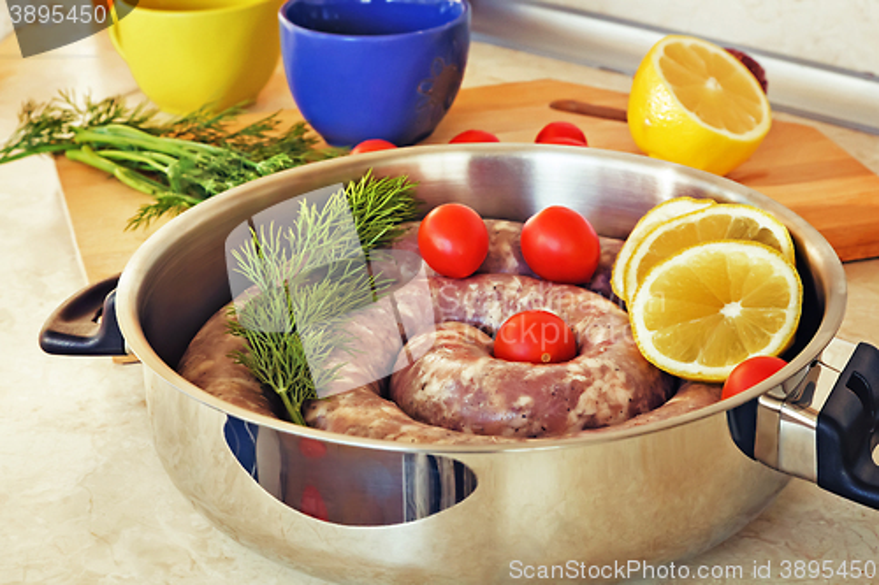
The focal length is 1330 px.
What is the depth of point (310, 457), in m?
0.380
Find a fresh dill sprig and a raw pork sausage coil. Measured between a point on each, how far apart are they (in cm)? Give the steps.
Fresh dill sprig: pixel (313, 285), depth ~ 49.2 cm
Raw pork sausage coil: pixel (468, 368), depth ~ 45.6 cm
Gap in the image plane ~ 6.3 cm
Depth gap = 49.2 - 45.6 = 3.6 cm
Straight-line distance = sqrt(gap in the image plane**2 + depth gap**2) = sqrt(6.3**2 + 3.6**2) = 7.3 cm
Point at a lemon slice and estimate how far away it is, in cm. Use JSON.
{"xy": [716, 308], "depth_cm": 46.9}
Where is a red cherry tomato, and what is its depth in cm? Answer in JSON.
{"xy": [535, 339], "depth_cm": 47.6}
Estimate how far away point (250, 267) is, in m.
0.505
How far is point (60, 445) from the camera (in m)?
0.493
